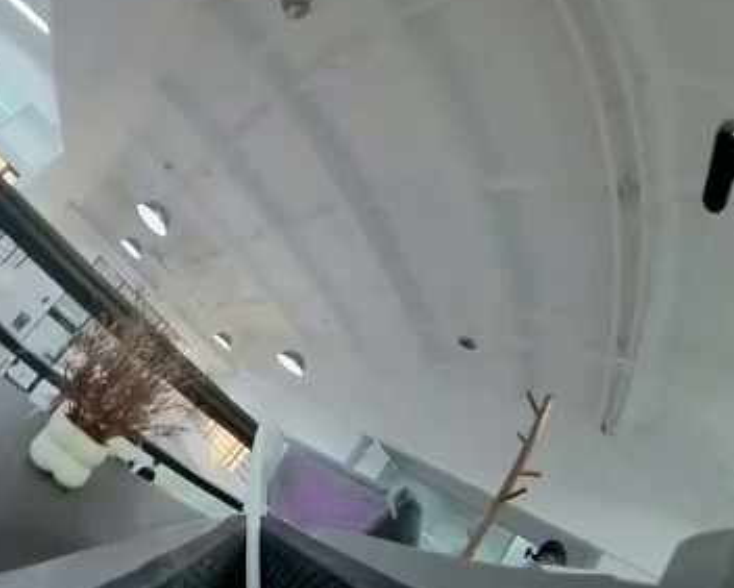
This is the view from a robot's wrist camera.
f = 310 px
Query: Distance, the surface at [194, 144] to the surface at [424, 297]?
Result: I'd say 3.89 m.
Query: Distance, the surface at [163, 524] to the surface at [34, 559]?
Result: I'd say 0.33 m.
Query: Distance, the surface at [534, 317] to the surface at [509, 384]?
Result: I'd say 1.33 m.
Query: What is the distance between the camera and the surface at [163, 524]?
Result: Around 0.37 m.
